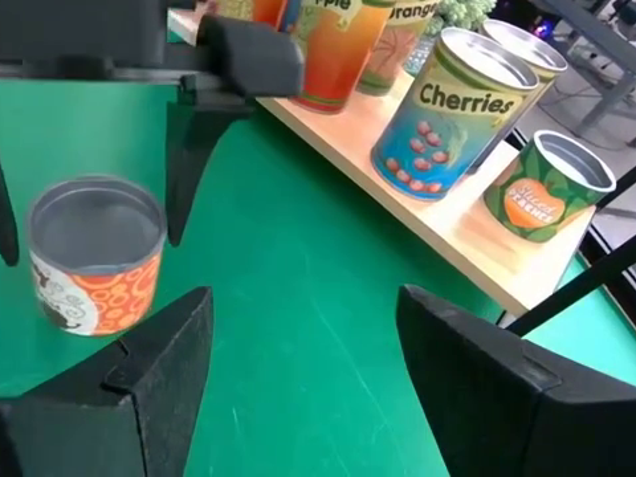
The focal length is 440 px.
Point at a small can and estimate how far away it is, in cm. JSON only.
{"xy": [390, 57], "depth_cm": 36.9}
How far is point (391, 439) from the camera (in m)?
0.24
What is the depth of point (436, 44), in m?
0.26
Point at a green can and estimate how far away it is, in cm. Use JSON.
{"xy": [558, 179], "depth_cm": 28.6}
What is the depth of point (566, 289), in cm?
25.0
